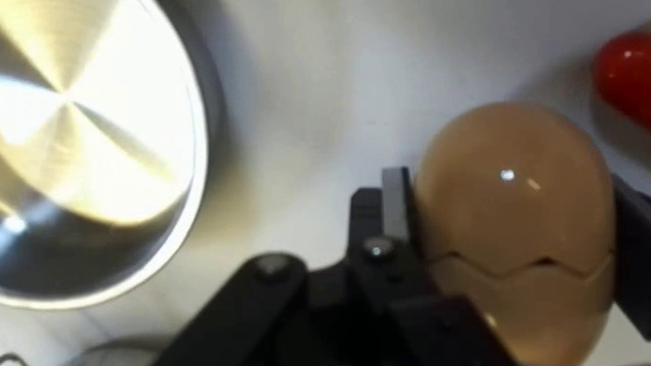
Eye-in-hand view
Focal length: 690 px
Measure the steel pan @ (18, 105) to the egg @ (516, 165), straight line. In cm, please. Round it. Roughly 14 cm.
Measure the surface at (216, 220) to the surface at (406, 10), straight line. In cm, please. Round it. Roughly 8 cm.
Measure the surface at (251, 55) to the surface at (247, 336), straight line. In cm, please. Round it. Roughly 10 cm.
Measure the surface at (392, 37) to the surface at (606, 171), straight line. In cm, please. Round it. Roughly 6 cm.
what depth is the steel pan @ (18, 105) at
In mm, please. Roughly 196 mm from the viewpoint.
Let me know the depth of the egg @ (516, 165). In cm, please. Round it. Somewhere near 14 cm.
